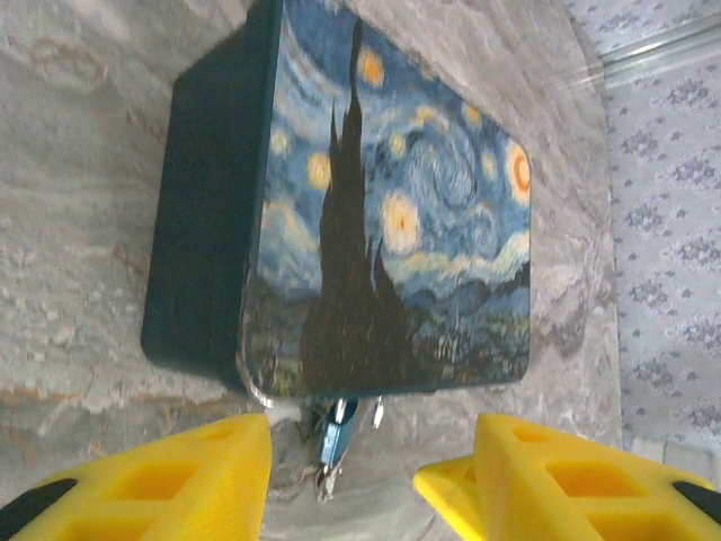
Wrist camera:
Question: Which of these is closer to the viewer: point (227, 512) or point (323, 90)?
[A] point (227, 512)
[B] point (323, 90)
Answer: [A]

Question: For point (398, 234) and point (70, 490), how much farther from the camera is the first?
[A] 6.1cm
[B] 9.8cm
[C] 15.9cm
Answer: [B]

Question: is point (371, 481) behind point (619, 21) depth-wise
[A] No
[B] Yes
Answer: [A]

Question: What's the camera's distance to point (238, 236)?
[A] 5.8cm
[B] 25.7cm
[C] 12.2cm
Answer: [C]

